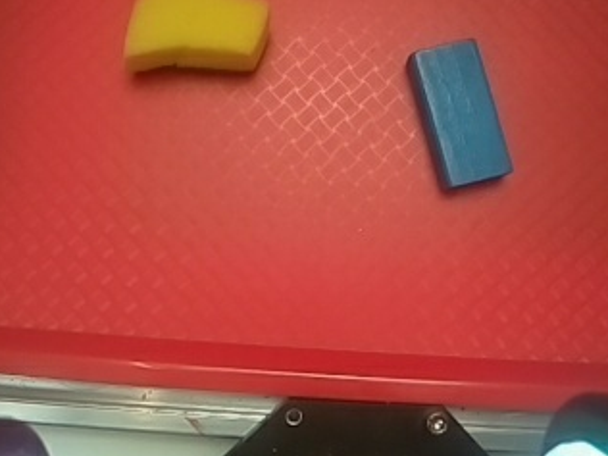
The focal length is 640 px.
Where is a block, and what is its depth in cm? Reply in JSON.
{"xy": [458, 112], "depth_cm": 27.1}
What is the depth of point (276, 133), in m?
0.28
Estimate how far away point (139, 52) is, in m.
0.27
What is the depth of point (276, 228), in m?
0.28
